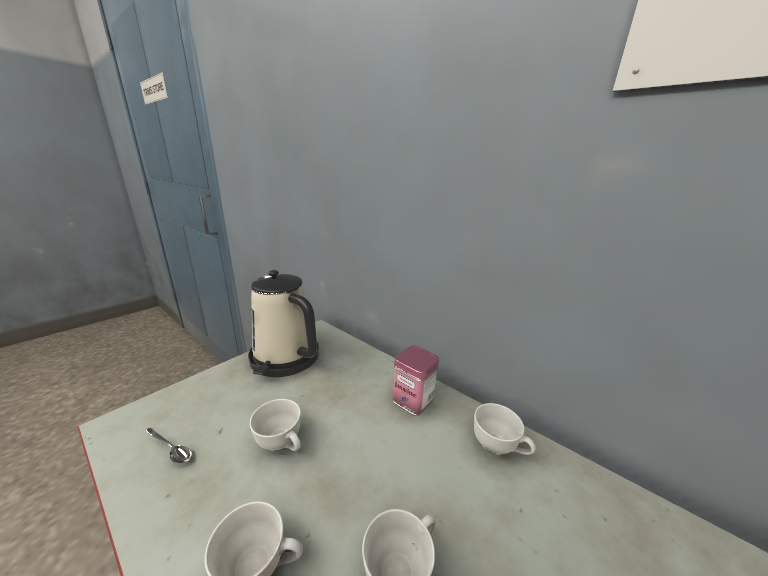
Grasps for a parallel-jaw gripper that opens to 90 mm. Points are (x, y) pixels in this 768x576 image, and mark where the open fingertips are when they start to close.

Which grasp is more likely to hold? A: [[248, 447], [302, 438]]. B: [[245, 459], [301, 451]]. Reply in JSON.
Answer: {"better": "A", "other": "slips"}

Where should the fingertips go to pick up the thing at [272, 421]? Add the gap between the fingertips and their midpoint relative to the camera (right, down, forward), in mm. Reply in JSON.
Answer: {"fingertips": [[256, 453], [302, 428]], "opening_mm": 83, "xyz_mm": [-184, 271, 522]}

